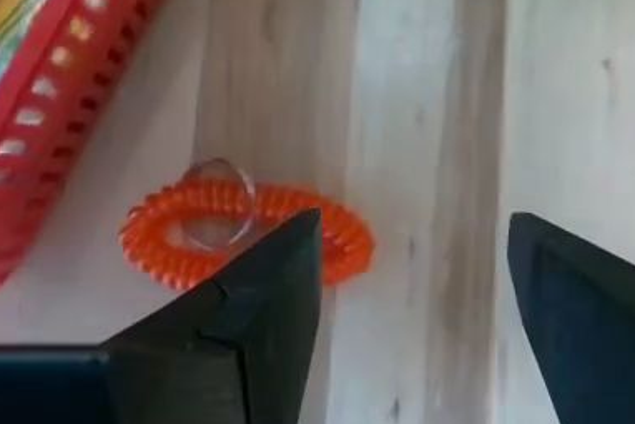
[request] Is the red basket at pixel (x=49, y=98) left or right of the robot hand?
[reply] Left
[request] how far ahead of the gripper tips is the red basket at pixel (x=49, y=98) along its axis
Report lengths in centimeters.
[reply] 1.6 centimetres
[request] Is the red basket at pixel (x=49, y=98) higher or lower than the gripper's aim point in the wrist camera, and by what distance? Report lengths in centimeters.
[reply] 2.6 centimetres up
